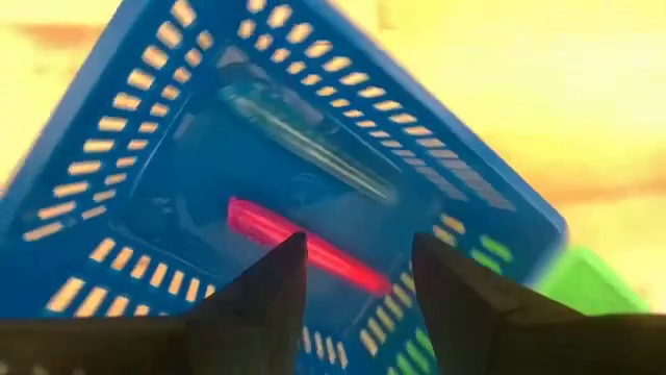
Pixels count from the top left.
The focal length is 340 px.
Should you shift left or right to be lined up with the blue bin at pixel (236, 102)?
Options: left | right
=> left
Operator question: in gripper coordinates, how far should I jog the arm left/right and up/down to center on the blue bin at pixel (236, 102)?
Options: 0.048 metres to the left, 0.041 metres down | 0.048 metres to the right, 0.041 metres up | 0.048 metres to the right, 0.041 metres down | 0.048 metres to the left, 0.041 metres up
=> 0.048 metres to the left, 0.041 metres up
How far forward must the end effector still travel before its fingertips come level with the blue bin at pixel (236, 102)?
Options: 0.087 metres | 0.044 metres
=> 0.044 metres
